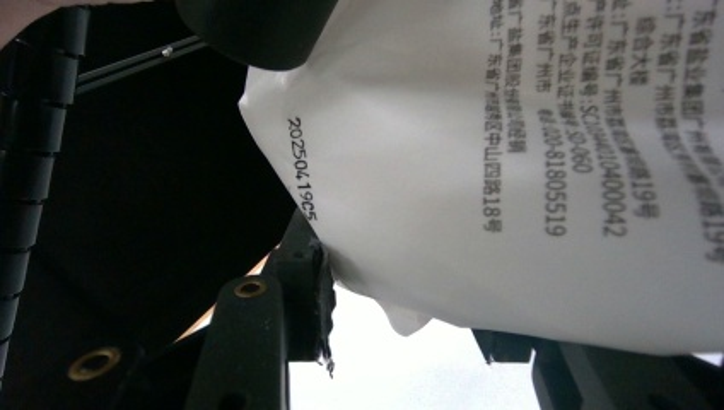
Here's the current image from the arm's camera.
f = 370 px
Input: Estimate the distance between the camera and the pouch @ (x=531, y=163). If something is missing from the image, reply "missing".
Output: 0.060m.
Input: Depth-wise, which is further back, the spot at pixel (x=164, y=183) or the spot at pixel (x=441, y=122)?
Output: The spot at pixel (x=164, y=183).
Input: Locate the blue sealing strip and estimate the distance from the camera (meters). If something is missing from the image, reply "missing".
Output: missing
